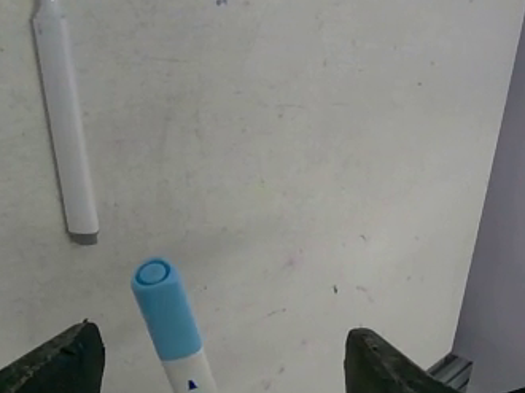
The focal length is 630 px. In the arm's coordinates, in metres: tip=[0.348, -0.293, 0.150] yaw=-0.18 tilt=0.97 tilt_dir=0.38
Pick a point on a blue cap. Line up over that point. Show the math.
Blue cap: at (158, 309)
Going straight down, the gripper lands at: (153, 310)
Gap right in the image ≈ 0.002 m
Gap up in the image ≈ -0.001 m
Image right, in the arm's axes = (cos(yaw), sin(yaw)) = (cos(-0.18), sin(-0.18)) = (0.984, -0.179)
Image up, in the arm's axes = (-sin(yaw), cos(yaw)) = (0.179, 0.984)
Move = gap right × image right + gap up × image up = 0.002 × (0.984, -0.179) + (-0.001) × (0.179, 0.984) = (0.002, -0.001) m
Target = tip + move = (0.348, -0.293) + (0.002, -0.001) = (0.350, -0.294) m
Distance to move = √(0.002² + (-0.001)²) = 0.002 m
Lined up to begin with (within 0.02 m)? 0.002 < 0.02, so yes
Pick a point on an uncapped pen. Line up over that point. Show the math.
Uncapped pen: at (64, 121)
Going straight down, the gripper lands at: (153, 310)
Gap right in the image ≈ 0.049 m (measured in the arm's xy plane; from this camera angle, the point appears left of the landing spot)
Gap up in the image ≈ 0.028 m
Image right, in the arm's axes = (cos(yaw), sin(yaw)) = (cos(-0.18), sin(-0.18)) = (0.984, -0.179)
Image up, in the arm's axes = (-sin(yaw), cos(yaw)) = (0.179, 0.984)
Move = gap right × image right + gap up × image up = 0.049 × (0.984, -0.179) + 0.028 × (0.179, 0.984) = (0.053, 0.019) m
Target = tip + move = (0.348, -0.293) + (0.053, 0.019) = (0.401, -0.274) m
Distance to move = √(0.053² + 0.019²) = 0.056 m
Lined up to begin with (within 0.02 m)? 0.056 ≥ 0.02, so no
